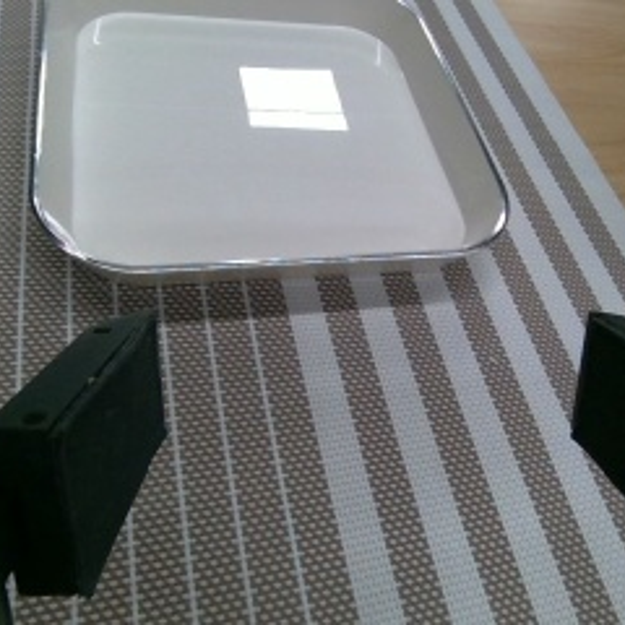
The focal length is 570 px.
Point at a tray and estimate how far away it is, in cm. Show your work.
Location: (266, 144)
Edges: (37, 139), (480, 139)
Apparent span = 480 - 37 = 443 px
Physical span ≈ 15.6 cm
Distance from the camera = focal length × physical span / apparent span = 570 × 15.6 / 443 = 20.1 cm
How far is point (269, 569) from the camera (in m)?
0.136
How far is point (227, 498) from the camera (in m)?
0.143
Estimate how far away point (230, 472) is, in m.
0.146
